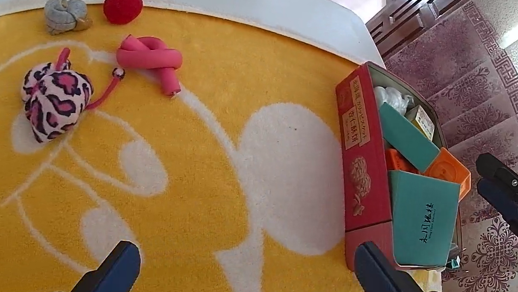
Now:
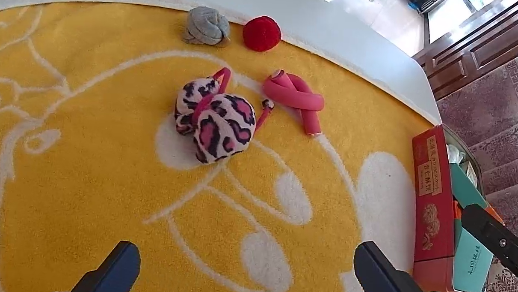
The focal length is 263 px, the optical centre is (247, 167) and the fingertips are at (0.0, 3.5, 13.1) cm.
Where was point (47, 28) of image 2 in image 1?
out of view
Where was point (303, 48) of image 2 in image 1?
[177, 9]
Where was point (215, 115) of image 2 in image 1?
[39, 94]
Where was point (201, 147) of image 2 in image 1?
[33, 127]
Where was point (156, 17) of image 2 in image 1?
[29, 20]
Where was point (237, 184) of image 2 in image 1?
[78, 159]
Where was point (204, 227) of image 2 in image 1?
[46, 205]
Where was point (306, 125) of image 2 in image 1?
[163, 86]
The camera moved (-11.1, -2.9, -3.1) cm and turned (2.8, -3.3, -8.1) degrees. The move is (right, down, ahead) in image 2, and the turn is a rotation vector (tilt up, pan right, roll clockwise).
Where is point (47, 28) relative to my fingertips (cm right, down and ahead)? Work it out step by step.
Match in image 1: out of view, so can't triangulate
Depth ≈ 17.7 cm
Right of the camera ≈ -19.7 cm
Down from the camera ≈ -13.6 cm
Offset = (right, down, depth) − fingertips = (-19.7, -13.6, 17.7) − (0.0, 3.5, 13.1) = (-19.7, -17.1, 4.6) cm
Is that point where the fingertips would close? no
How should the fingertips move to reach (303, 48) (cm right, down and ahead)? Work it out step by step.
Match in image 1: (177, 9)
Lens distortion: too large to triangulate
Depth ≈ 30.2 cm
Right of the camera ≈ 7.1 cm
Down from the camera ≈ -14.9 cm
Offset = (right, down, depth) − fingertips = (7.1, -14.9, 30.2) − (0.0, 3.5, 13.1) = (7.1, -18.4, 17.1) cm
Is that point where the fingertips would close? no
